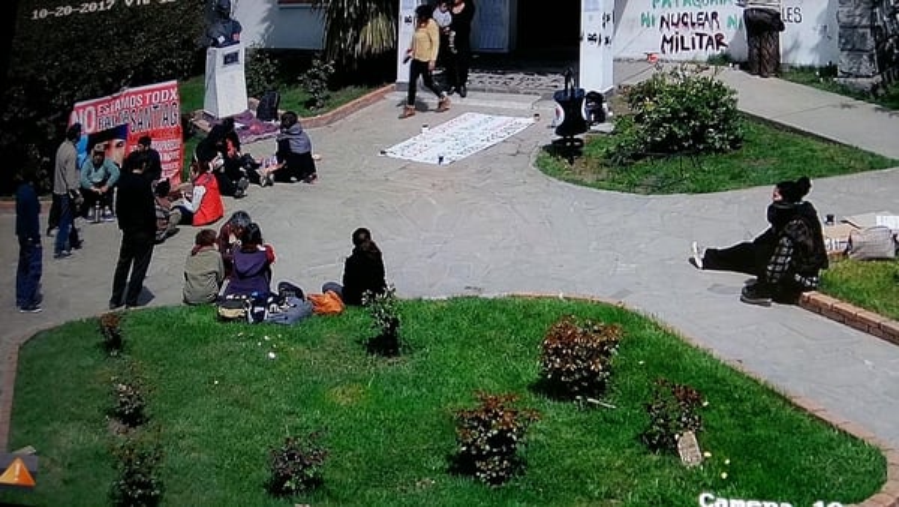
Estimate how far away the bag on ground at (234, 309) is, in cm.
1246.9
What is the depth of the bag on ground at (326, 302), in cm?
1259.4
